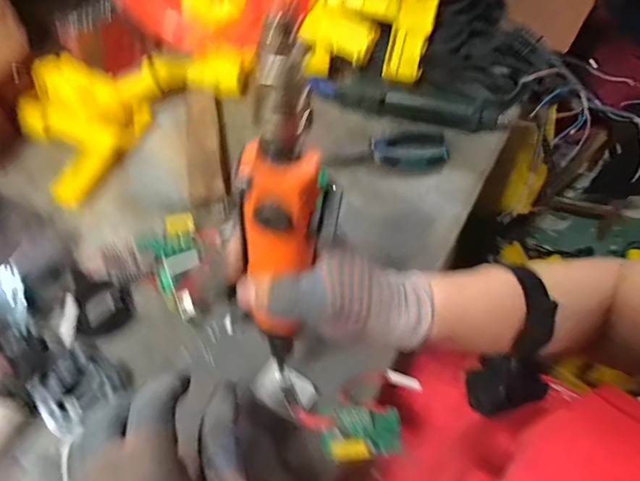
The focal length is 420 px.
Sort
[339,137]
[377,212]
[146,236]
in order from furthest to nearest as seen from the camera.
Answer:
1. [339,137]
2. [377,212]
3. [146,236]

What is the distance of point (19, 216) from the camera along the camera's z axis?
45.7 centimetres

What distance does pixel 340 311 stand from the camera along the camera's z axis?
0.770ft

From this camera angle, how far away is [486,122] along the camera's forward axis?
51.8cm

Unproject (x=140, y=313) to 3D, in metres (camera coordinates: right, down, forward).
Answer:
(-0.172, 0.069, 0.398)

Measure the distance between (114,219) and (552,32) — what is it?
0.88m

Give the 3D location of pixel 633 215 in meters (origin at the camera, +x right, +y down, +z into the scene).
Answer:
(1.094, -0.087, 1.452)

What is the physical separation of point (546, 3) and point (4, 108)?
888 mm

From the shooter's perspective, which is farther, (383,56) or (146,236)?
(383,56)

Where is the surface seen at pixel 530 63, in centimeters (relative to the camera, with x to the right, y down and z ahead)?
(28.1, -23.7, 55.7)

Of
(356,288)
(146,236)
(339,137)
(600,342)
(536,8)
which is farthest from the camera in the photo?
(536,8)

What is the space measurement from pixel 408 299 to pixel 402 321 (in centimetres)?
1.7

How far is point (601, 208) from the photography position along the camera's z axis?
1313 millimetres

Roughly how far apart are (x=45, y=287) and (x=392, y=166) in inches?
15.31

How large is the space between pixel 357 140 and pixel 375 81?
98 millimetres

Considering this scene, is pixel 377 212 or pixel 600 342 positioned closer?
pixel 600 342

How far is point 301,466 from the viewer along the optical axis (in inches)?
12.91

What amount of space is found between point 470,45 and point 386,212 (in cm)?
29.4

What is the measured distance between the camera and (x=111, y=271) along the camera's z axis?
1.306 feet

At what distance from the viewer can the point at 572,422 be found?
10.84 inches

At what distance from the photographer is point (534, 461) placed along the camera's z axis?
11.19 inches

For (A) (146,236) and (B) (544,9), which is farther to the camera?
(B) (544,9)

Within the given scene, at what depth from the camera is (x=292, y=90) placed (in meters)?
0.17
